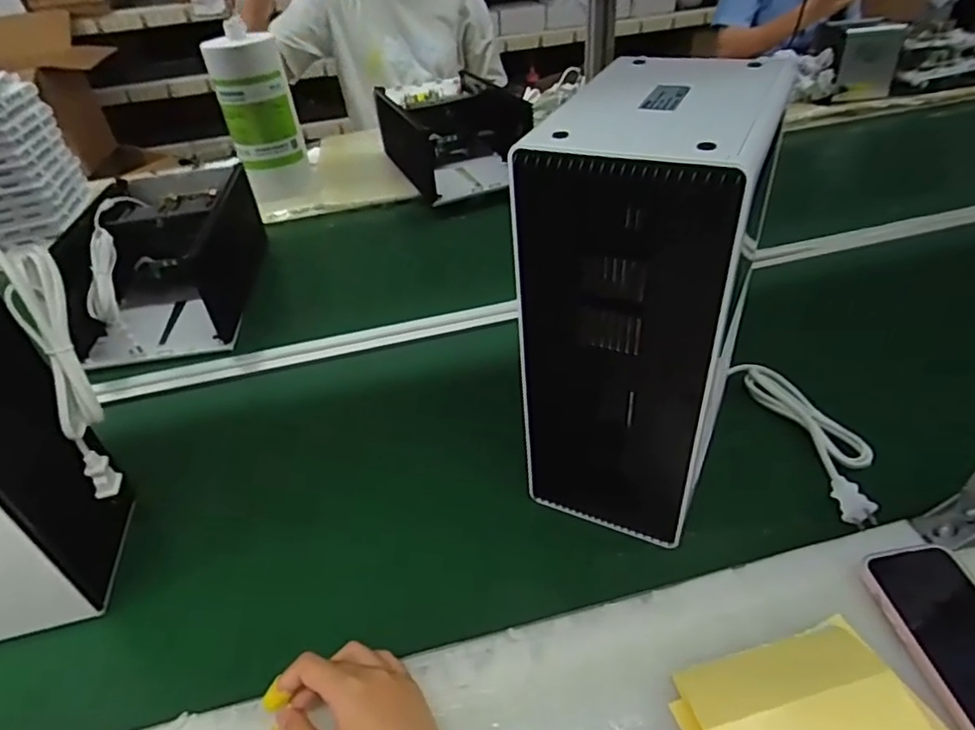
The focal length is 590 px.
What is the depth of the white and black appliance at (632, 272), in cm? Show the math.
Edges: (673, 58), (567, 514)
True size ≈ 38.8 cm
Apparent size = sqrt((673 - 567)^2 + (514 - 58)^2) = 468 px
Distance = focal length * true size / apparent size = 590 * 38.8 / 468 = 48.9 cm
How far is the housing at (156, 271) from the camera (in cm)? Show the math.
Edges: (62, 279), (267, 242)
True size ≈ 31.0 cm
Apparent size = sqrt((267 - 62)^2 + (279 - 242)^2) = 208 px
Distance = focal length * true size / apparent size = 590 * 31.0 / 208 = 87.9 cm
